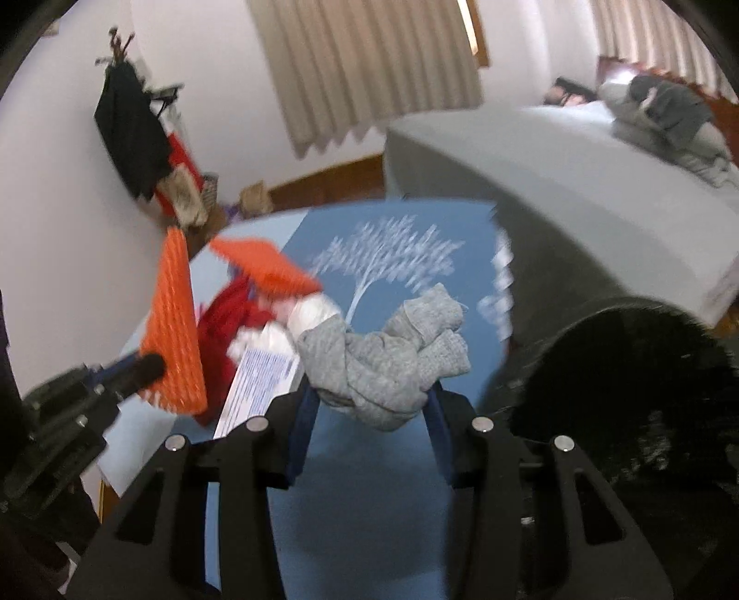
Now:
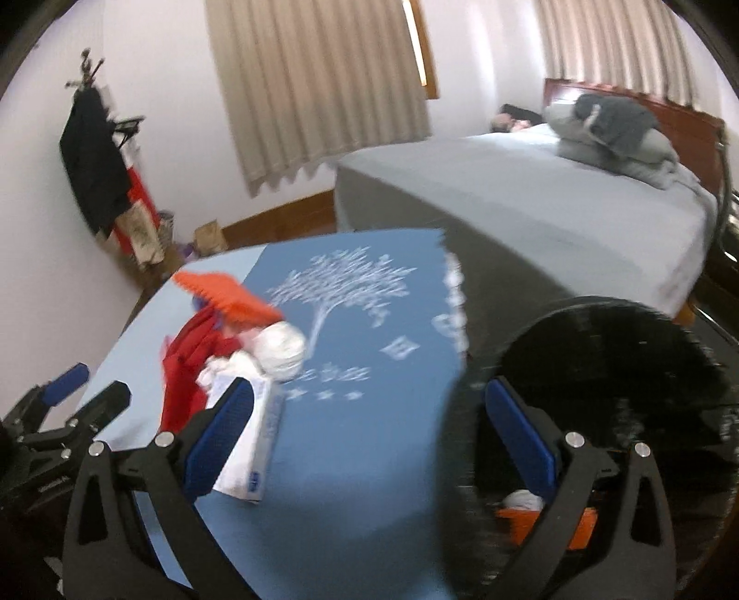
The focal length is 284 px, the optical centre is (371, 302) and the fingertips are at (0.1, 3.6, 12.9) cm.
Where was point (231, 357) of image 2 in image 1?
[263, 329]
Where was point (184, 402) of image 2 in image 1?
[213, 376]
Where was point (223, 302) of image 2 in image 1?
[258, 272]
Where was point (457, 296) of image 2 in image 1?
[504, 277]
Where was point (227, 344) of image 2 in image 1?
[260, 315]
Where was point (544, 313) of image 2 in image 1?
[593, 310]
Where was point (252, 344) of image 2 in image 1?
[286, 316]
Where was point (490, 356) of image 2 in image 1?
[533, 352]
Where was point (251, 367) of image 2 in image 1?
[283, 340]
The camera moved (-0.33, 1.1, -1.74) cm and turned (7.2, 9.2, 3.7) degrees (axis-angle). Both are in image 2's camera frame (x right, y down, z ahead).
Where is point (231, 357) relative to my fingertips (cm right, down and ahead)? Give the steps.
Same point in image 1: (263, 329)
Lens distortion: too large to triangulate
Depth by eye ~ 25.4 cm
Right of the camera ~ -13.9 cm
Down from the camera ~ 5.5 cm
From the fingertips = (right, down, depth) - fingertips = (-13.9, 5.5, 25.4) - (0.1, 3.6, 12.9) = (-14.0, 1.9, 12.5) cm
Between the fingers? no
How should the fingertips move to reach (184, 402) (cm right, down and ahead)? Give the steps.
Same point in image 1: (213, 376)
Lens distortion: too large to triangulate
Depth by eye ~ 20.9 cm
Right of the camera ~ -17.4 cm
Down from the camera ~ 9.3 cm
From the fingertips = (right, down, depth) - fingertips = (-17.4, 9.3, 20.9) - (0.1, 3.6, 12.9) = (-17.5, 5.7, 8.0) cm
Between the fingers? no
